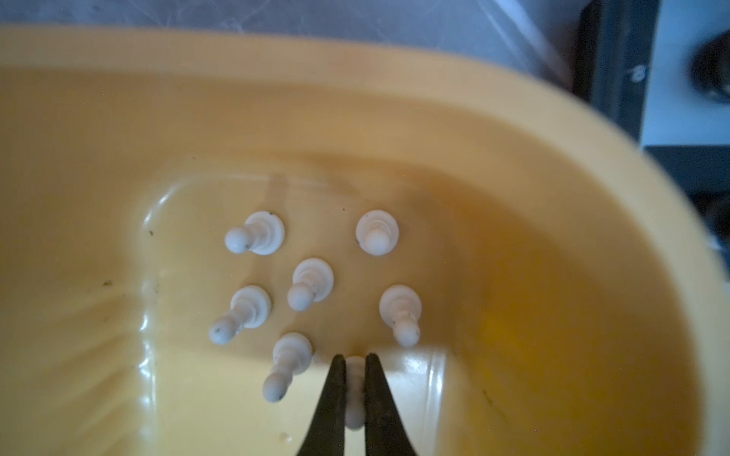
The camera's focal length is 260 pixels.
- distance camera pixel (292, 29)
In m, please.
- 0.097 metres.
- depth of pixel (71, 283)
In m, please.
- 0.089 metres, roughly.
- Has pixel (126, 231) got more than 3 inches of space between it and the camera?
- Yes.
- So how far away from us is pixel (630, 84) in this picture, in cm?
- I'd say 6.9 centimetres.
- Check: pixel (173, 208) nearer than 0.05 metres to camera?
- No.
